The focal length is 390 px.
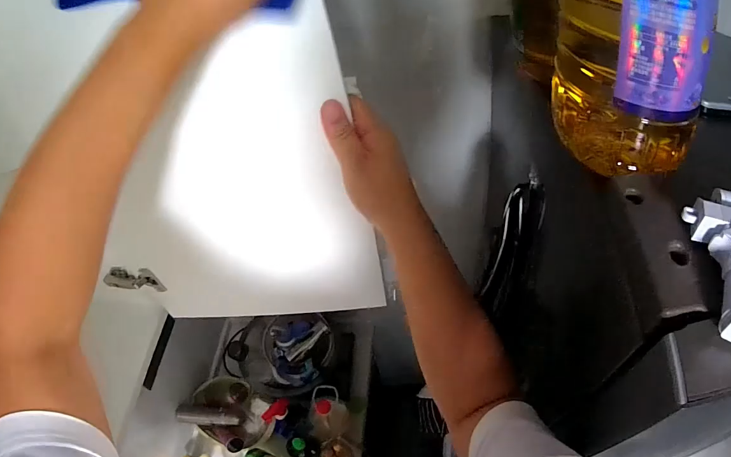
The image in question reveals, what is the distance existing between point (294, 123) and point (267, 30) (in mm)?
97

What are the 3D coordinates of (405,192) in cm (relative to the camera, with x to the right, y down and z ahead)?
(3.9, -3.4, 37.4)

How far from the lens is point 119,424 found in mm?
486

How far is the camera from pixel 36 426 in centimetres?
14.3

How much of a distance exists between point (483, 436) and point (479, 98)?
62.5 cm

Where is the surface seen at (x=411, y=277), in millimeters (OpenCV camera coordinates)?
(47, 49, 391)

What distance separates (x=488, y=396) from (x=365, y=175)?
269 mm

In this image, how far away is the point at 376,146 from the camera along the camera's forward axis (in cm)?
35.9

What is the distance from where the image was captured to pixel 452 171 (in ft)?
2.93

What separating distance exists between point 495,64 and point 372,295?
48.8cm

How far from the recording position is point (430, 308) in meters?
0.39

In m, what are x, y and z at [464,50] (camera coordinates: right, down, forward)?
(0.194, -0.321, 0.657)

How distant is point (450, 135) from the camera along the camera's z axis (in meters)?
0.82

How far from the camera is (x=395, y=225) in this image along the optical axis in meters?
0.37

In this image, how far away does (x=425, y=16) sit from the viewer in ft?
1.99

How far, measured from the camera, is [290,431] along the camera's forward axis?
113.3 cm
